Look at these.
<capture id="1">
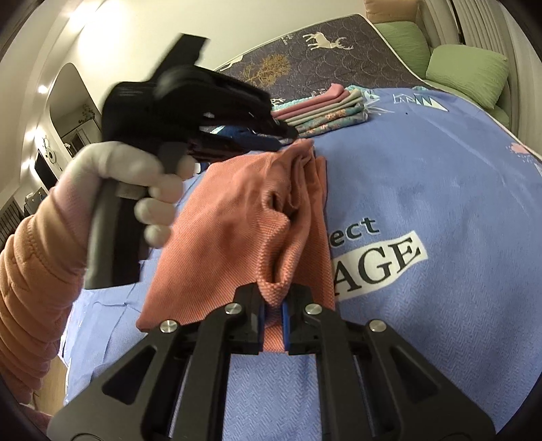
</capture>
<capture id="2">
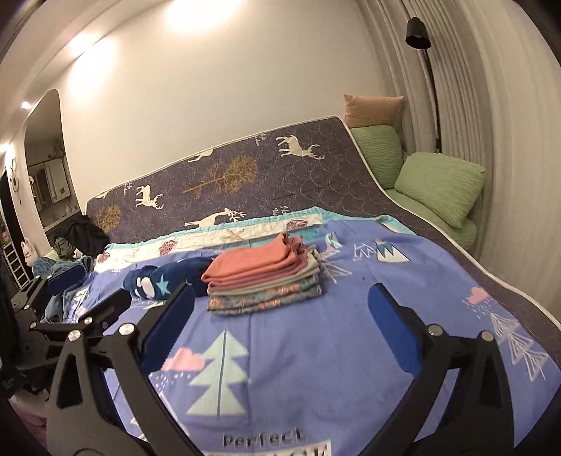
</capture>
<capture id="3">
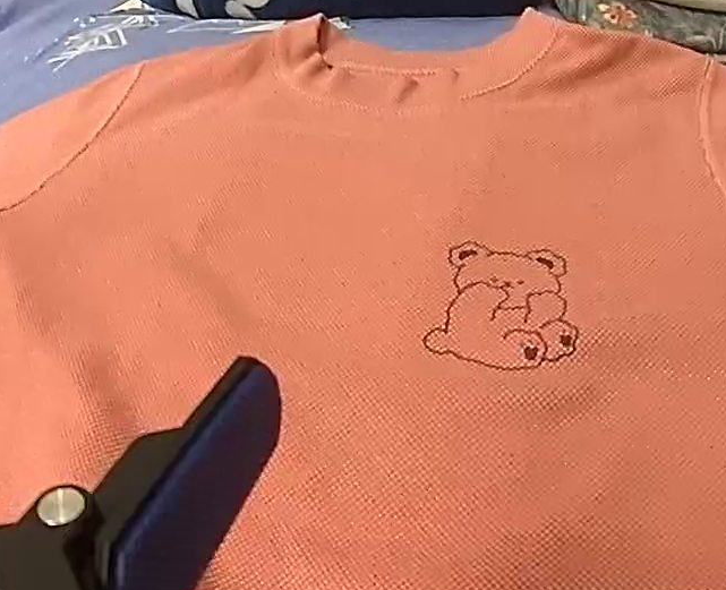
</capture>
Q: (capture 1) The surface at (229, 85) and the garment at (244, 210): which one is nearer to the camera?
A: the surface at (229, 85)
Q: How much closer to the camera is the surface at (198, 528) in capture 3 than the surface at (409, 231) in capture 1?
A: 41 millimetres
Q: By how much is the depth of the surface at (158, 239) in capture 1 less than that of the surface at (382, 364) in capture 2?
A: 106 millimetres
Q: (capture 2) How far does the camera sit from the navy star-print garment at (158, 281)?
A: about 496 millimetres
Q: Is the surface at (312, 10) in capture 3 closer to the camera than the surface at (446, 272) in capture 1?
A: no
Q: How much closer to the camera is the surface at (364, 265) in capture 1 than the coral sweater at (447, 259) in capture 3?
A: 113 millimetres
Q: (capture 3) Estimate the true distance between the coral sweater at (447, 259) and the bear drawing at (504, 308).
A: about 30 millimetres
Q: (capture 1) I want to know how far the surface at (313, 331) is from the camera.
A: about 71 millimetres
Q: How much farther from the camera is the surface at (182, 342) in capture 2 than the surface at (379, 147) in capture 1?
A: 74 millimetres
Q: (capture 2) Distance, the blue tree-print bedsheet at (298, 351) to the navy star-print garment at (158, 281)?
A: about 419 millimetres
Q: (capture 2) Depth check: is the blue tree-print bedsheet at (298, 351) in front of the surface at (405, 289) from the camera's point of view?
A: yes
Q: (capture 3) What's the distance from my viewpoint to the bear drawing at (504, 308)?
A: about 231 millimetres
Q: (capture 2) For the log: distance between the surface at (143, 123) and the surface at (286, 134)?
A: about 1022 millimetres
